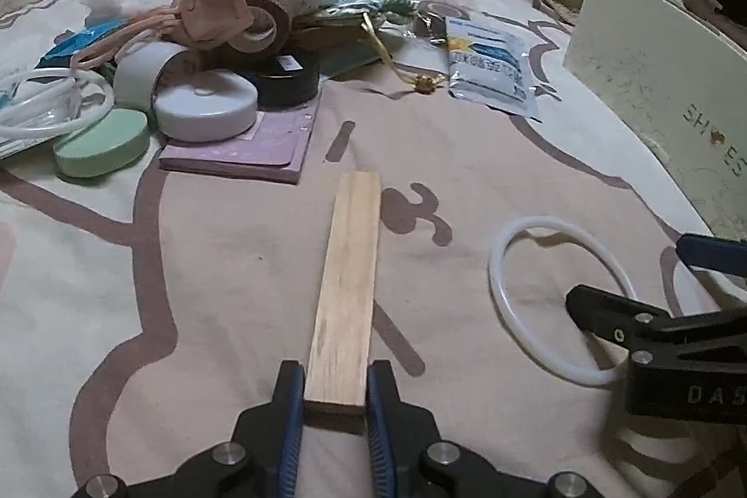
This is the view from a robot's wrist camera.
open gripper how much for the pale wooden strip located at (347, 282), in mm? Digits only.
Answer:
18
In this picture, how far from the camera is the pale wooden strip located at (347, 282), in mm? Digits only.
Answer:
136
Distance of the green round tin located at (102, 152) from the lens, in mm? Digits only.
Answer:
156
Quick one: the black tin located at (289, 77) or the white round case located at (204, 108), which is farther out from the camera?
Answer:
black tin
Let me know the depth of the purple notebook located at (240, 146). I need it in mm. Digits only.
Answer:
181
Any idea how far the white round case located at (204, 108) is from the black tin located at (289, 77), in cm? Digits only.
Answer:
5.2
